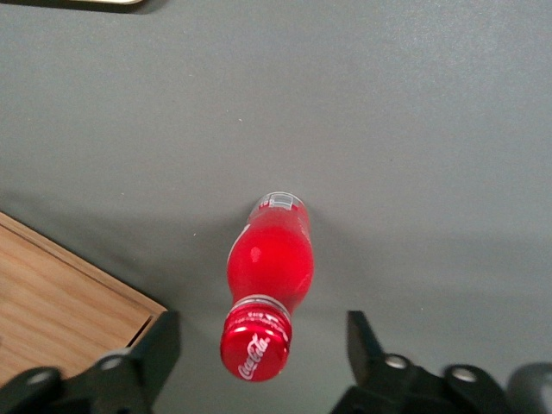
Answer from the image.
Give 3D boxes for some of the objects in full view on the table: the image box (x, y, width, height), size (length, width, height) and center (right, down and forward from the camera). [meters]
1. red coca-cola bottle: [220, 192, 94, 189]; [0.046, 0.038, 0.182]; [-0.001, 0.024, 0.210] m

